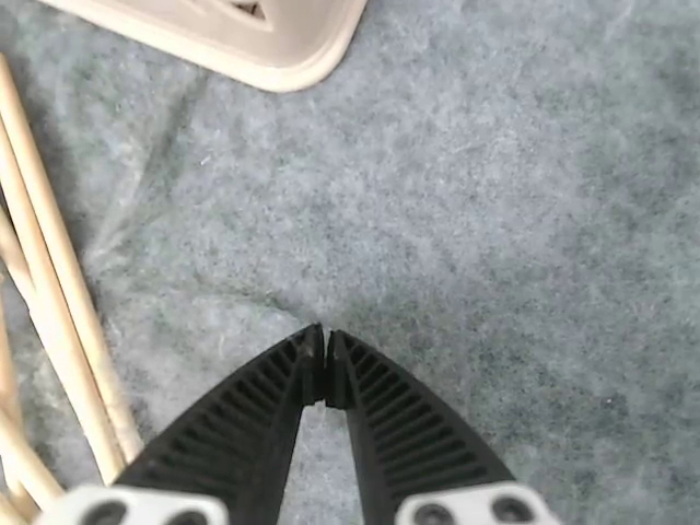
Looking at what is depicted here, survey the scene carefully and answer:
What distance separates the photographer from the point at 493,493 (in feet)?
0.25

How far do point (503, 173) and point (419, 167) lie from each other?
0.074 feet

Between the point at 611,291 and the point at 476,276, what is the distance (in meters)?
0.04

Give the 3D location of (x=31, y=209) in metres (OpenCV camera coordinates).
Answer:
(-0.091, -0.015, 0.137)

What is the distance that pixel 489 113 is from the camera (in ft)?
0.44

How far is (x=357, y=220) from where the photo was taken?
0.444 feet

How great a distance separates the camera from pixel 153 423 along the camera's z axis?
0.13m

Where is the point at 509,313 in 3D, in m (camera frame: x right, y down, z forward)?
(0.039, 0.013, 0.131)

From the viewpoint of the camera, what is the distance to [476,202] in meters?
0.13

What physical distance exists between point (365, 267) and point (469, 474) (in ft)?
0.21

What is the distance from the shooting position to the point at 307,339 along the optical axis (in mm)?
118

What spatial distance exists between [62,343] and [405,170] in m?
0.10

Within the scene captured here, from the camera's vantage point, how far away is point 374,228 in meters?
0.14

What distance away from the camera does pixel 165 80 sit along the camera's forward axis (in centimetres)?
14.2

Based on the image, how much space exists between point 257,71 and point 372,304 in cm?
7.2

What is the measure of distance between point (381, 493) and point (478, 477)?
1.6cm

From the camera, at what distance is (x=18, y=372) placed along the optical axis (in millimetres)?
139

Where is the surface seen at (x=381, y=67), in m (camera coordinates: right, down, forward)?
(0.006, -0.055, 0.138)
